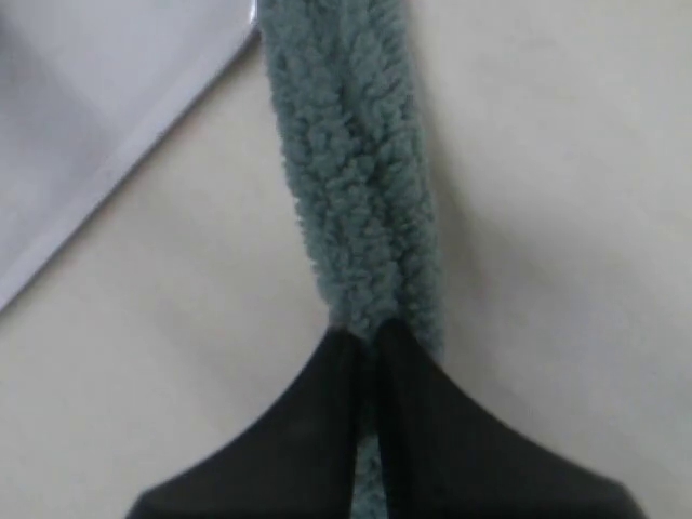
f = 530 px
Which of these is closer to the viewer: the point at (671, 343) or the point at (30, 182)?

For the point at (671, 343) versus the point at (30, 182), closer to the camera is the point at (671, 343).

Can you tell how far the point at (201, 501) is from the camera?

Judging by eye, the point at (201, 501) is 54 mm from the camera.

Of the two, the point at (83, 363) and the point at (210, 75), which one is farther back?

Of the point at (83, 363) and the point at (210, 75), the more remote from the camera is the point at (83, 363).

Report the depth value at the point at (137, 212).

The depth of the point at (137, 212) is 175 mm.

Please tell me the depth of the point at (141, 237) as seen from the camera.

The point at (141, 237) lies at roughly 177 mm from the camera.

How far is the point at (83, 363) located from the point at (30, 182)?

The point at (30, 182) lies at a distance from the point at (83, 363) of about 65 mm.

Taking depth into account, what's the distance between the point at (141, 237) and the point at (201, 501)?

Measured point to point, the point at (141, 237) and the point at (201, 501) are 137 mm apart.

